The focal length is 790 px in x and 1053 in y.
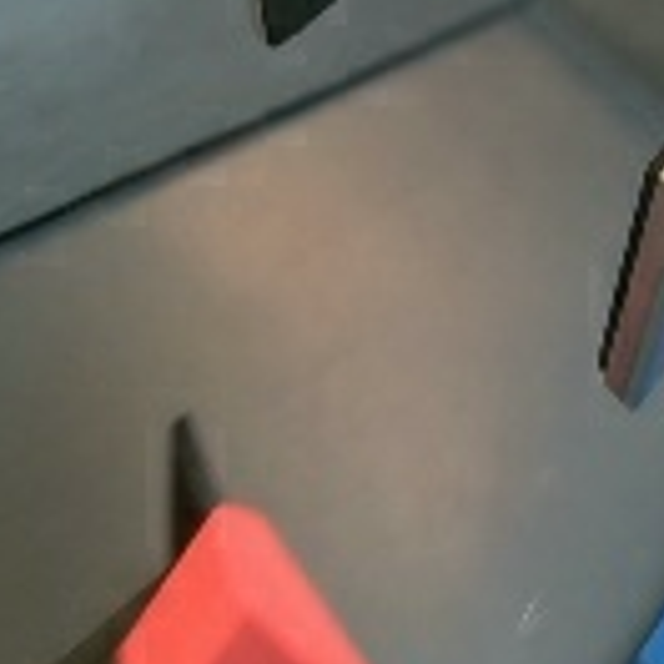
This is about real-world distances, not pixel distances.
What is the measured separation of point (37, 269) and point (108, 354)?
0.050 metres

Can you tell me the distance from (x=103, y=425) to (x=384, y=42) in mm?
265

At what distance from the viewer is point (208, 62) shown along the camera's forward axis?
0.426 metres

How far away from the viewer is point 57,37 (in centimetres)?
38.3

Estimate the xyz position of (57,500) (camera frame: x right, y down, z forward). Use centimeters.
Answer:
(-10.5, 4.9, 31.5)

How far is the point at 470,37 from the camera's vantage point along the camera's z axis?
538 millimetres

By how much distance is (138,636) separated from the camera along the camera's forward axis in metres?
0.220

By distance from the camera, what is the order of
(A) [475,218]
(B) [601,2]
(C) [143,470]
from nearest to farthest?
(C) [143,470]
(A) [475,218]
(B) [601,2]

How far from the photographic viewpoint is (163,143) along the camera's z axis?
1.353ft

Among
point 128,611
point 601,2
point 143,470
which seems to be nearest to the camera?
point 128,611

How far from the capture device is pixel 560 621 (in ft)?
1.055

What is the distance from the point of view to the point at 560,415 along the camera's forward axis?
0.378 meters

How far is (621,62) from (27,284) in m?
0.413

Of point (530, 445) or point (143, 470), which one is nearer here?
point (143, 470)

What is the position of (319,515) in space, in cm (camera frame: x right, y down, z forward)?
(-0.4, 5.7, 32.9)

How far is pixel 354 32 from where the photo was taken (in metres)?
0.482

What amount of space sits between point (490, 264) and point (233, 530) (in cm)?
24.4

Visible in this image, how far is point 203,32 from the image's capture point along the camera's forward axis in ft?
1.394

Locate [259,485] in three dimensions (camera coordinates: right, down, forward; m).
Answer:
(-0.029, 0.048, 0.332)

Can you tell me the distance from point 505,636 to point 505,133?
10.21 inches

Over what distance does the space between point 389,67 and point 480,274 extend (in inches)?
5.48

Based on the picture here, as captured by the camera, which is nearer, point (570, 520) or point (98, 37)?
point (570, 520)
